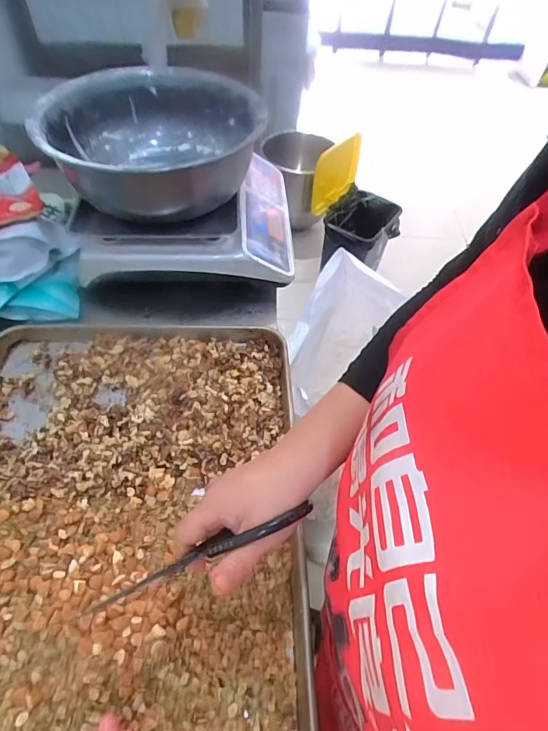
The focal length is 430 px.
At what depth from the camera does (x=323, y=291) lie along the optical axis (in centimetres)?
82.5

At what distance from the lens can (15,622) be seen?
0.414 metres

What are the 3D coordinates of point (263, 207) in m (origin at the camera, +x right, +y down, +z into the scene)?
(-0.017, -0.271, 0.734)

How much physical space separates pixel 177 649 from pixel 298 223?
1756 millimetres

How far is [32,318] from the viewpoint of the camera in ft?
2.047

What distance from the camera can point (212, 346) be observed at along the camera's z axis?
611 millimetres

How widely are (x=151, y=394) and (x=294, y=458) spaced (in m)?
0.275

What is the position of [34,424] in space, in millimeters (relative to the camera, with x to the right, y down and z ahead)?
(-302, 75, 540)

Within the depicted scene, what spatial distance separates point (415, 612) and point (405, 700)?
0.033 m

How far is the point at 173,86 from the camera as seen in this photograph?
0.689m

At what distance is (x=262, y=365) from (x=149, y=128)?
44.5 cm

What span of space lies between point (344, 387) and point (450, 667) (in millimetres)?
225

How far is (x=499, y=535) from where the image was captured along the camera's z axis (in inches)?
6.37

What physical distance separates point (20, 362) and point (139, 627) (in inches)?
14.94

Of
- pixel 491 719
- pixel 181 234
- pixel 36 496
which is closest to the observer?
pixel 491 719

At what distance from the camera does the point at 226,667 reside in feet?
1.309

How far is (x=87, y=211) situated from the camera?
0.580 m

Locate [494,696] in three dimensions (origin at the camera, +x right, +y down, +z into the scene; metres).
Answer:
(0.074, 0.111, 0.144)

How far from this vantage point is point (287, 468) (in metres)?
0.346

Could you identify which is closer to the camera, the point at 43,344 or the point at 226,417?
the point at 226,417

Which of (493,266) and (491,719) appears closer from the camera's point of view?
(491,719)

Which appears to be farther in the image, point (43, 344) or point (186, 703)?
point (43, 344)

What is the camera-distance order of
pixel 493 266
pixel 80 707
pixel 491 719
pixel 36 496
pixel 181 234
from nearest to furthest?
pixel 491 719, pixel 493 266, pixel 80 707, pixel 36 496, pixel 181 234
